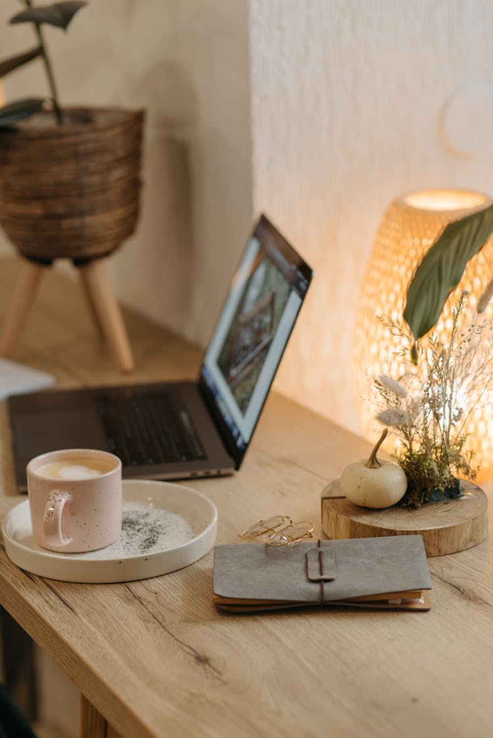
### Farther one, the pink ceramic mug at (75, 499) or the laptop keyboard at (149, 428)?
The laptop keyboard, by depth.

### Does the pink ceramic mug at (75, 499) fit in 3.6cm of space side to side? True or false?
False.

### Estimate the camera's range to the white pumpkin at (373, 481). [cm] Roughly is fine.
Somewhere near 129cm.

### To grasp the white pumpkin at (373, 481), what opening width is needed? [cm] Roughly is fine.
My estimate is 7cm.

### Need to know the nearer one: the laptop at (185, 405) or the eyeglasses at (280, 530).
That's the eyeglasses.

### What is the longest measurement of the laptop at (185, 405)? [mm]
Around 387mm long.

